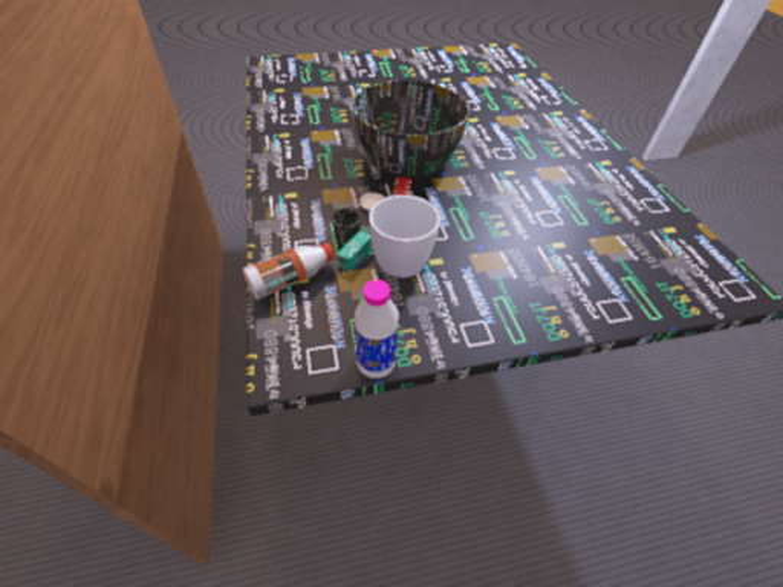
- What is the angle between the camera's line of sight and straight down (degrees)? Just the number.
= 41
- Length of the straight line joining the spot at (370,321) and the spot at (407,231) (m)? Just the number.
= 0.292
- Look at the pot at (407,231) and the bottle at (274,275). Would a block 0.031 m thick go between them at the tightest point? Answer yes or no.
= Yes
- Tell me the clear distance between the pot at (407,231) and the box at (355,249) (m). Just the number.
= 0.011
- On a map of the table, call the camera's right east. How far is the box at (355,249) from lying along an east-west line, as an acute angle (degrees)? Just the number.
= 58
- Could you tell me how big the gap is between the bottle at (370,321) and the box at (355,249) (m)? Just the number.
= 0.155
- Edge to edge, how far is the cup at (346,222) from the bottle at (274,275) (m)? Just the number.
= 0.043
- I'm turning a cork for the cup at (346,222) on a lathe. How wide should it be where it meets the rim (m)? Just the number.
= 0.048
